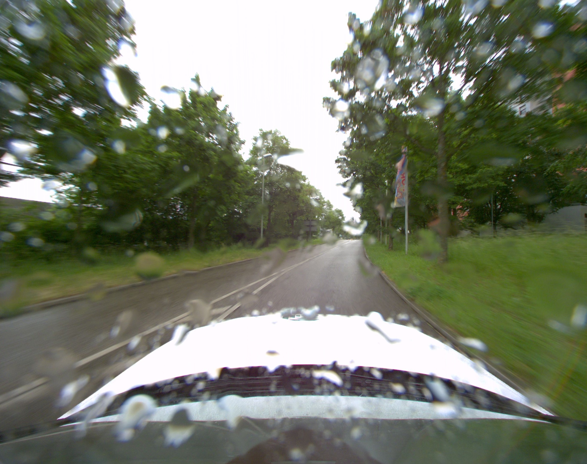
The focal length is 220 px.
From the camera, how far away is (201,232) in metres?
27.6

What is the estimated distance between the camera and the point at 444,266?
22.8 ft

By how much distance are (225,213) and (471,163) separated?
19029 mm

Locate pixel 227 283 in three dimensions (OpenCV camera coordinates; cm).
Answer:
(-216, 160, 678)

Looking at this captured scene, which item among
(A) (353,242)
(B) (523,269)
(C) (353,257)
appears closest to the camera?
(B) (523,269)

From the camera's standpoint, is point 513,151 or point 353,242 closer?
point 513,151

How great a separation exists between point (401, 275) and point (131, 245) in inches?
770

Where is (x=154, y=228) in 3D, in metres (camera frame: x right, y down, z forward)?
(-13.10, -0.22, 20.04)

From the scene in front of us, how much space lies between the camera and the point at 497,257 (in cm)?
656

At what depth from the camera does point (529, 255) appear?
5.24 m

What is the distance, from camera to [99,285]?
19.9 feet

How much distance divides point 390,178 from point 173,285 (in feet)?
52.3

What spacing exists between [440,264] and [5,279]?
12.6 m

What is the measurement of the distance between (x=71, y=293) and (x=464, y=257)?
1117cm

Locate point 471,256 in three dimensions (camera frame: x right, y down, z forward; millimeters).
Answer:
(5517, 793, 6951)

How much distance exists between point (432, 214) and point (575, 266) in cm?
1907

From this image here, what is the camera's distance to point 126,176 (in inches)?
364

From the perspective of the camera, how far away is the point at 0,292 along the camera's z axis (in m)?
4.96

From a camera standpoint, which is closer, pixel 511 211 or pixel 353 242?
pixel 511 211

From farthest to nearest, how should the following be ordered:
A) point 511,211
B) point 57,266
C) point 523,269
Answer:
point 511,211, point 57,266, point 523,269

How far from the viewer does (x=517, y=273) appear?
5.42 metres

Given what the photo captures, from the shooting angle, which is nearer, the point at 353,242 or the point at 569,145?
the point at 569,145

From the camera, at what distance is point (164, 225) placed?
69.1 feet
